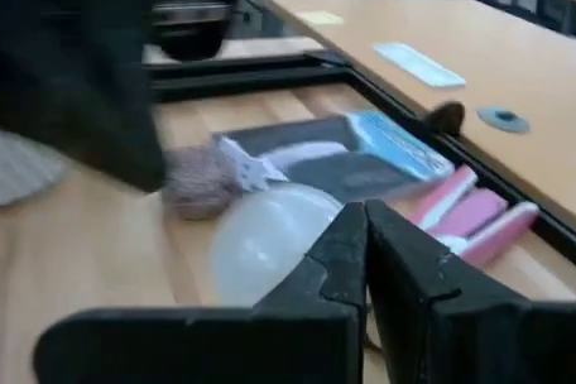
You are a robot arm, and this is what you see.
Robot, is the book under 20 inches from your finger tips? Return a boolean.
True
